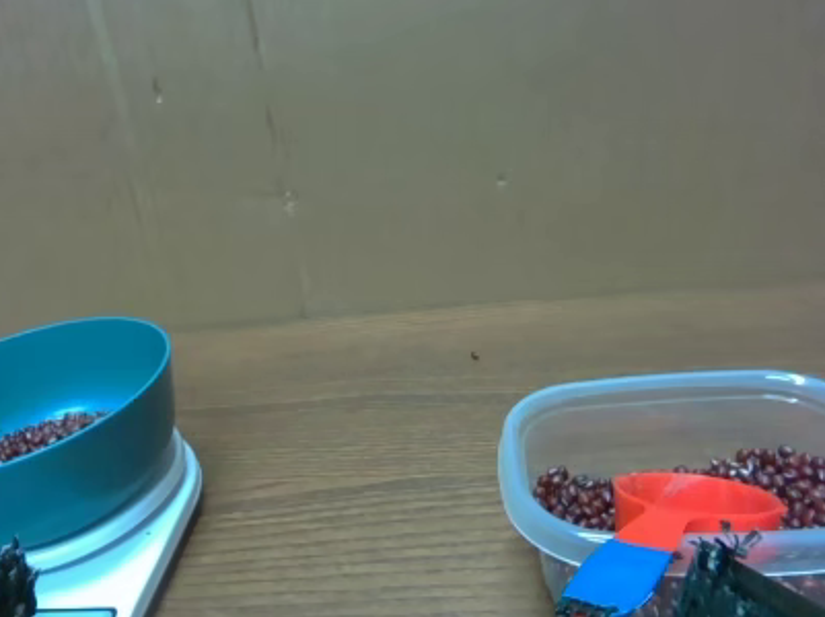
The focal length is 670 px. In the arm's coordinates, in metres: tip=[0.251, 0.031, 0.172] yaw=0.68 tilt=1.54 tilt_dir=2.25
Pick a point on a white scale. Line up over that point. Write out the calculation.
White scale: at (101, 568)
Going straight down, the gripper lands: below the image
Error right in the image ≈ -0.158 m
Error up in the image ≈ 0.183 m
Image right, in the arm's axes = (cos(yaw), sin(yaw)) = (cos(0.68), sin(0.68)) = (0.778, 0.629)
Image up, in the arm's axes = (-sin(yaw), cos(yaw)) = (-0.629, 0.778)
Move = error right * image right + error up * image up = -0.158 * (0.778, 0.629) + 0.183 * (-0.629, 0.778) = (-0.238, 0.043) m
Goal = tip + move = (0.251, 0.031) + (-0.238, 0.043) = (0.013, 0.074) m
Length of the move = sqrt((-0.238)^2 + 0.043^2) = 0.242 m
Already lined up (within 0.02 m)? 0.242 >= 0.02, so no
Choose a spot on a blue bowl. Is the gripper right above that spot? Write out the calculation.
Blue bowl: at (79, 365)
Going straight down, the gripper lands: below the image
Error right in the image ≈ -0.204 m
Error up in the image ≈ 0.317 m
Image right, in the arm's axes = (cos(yaw), sin(yaw)) = (cos(0.68), sin(0.68)) = (0.778, 0.629)
Image up, in the arm's axes = (-sin(yaw), cos(yaw)) = (-0.629, 0.778)
Move = error right * image right + error up * image up = -0.204 * (0.778, 0.629) + 0.317 * (-0.629, 0.778) = (-0.358, 0.118) m
Goal = tip + move = (0.251, 0.031) + (-0.358, 0.118) = (-0.107, 0.149) m
Length of the move = sqrt((-0.358)^2 + 0.118^2) = 0.377 m
Lined up (within 0.02 m)? 0.377 >= 0.02, so no
